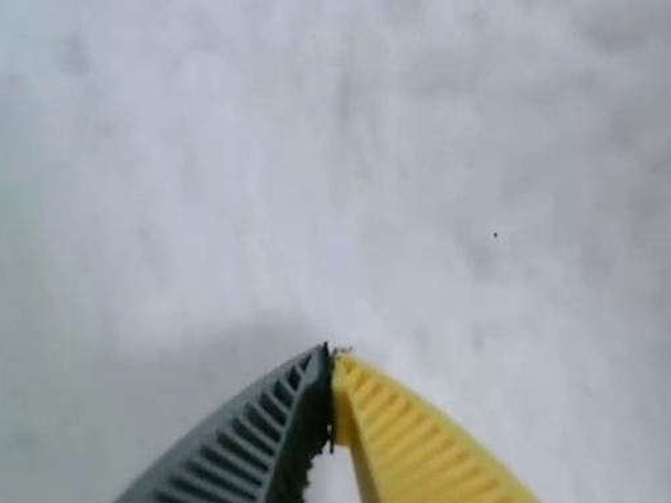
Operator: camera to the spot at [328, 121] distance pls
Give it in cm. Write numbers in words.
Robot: fifteen centimetres
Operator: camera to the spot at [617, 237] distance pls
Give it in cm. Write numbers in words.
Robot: fourteen centimetres
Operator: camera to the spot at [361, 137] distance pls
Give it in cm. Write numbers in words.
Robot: fifteen centimetres
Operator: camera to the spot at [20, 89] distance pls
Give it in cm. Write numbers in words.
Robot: sixteen centimetres
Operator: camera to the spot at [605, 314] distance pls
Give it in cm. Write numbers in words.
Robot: fourteen centimetres
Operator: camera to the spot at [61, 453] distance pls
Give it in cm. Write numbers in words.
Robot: fifteen centimetres
